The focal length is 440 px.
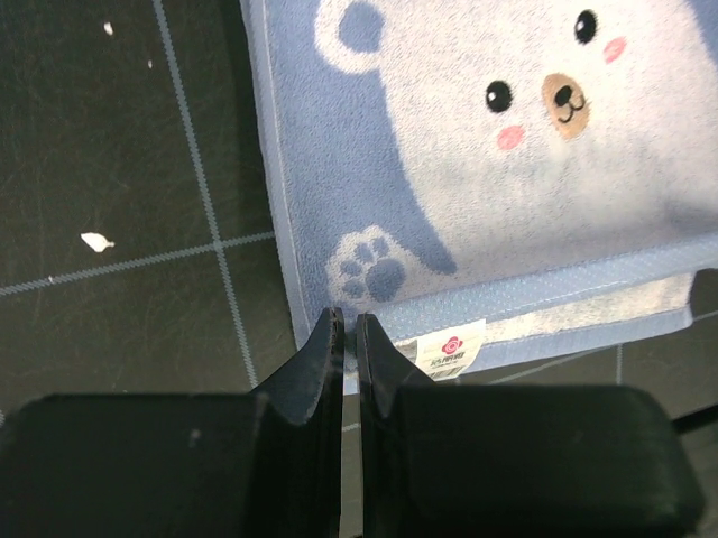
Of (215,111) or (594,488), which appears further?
(215,111)

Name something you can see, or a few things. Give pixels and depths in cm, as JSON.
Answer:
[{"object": "label", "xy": [451, 350], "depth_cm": 17.0}]

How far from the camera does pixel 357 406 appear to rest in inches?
8.95

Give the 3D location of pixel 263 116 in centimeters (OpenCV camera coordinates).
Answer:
(-3.8, -6.2, 17.4)

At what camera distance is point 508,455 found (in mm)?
31

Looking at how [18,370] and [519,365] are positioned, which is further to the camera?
[519,365]

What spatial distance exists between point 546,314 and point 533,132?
95 mm

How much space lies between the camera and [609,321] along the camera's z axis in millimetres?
249

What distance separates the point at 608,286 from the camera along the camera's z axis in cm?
18.5

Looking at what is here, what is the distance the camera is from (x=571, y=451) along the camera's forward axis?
31 mm

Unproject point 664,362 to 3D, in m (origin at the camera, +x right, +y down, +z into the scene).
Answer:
(0.195, 0.058, 0.279)

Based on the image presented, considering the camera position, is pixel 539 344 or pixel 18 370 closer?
pixel 18 370

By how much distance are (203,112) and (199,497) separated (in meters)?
0.174

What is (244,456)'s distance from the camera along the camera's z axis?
0.032 meters

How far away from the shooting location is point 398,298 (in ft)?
0.662

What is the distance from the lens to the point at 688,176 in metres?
0.233

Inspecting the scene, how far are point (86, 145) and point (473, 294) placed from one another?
159mm

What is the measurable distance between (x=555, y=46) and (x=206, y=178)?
16.6 centimetres
